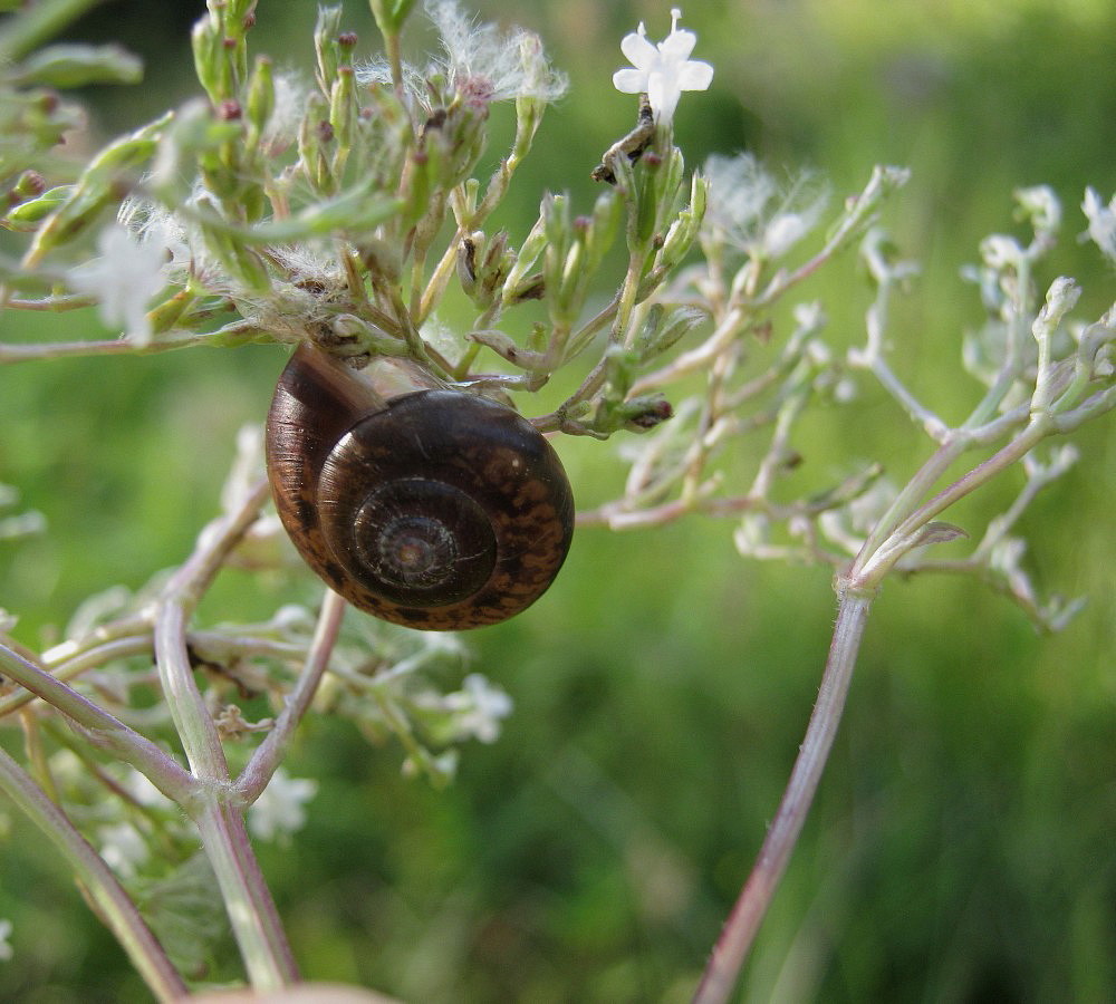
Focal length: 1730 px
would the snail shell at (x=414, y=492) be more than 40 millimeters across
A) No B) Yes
A) No
